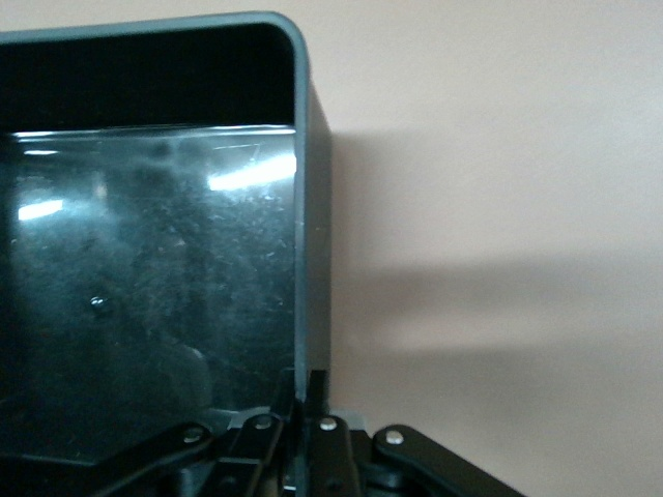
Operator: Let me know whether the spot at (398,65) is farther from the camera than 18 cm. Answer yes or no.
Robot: yes
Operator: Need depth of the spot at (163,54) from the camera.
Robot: roughly 14.4 cm
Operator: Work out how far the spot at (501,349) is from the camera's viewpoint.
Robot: roughly 24.5 cm
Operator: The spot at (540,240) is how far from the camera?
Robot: roughly 23.9 cm
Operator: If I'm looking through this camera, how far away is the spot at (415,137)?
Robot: roughly 24.2 cm
